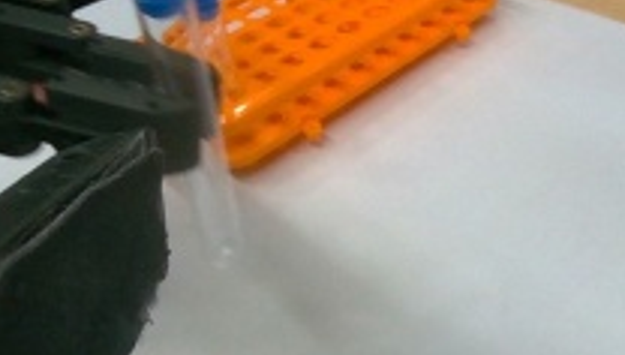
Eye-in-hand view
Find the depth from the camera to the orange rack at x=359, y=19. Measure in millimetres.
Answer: Estimated at 403 mm.
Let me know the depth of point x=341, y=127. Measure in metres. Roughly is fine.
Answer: 0.40 m or so.
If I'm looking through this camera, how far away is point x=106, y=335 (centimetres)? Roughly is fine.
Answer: Close to 8 cm.
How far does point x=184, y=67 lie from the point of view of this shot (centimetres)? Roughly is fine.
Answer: About 18 cm from the camera.
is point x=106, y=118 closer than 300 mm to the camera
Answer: Yes.
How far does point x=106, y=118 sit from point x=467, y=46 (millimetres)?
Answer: About 317 mm.
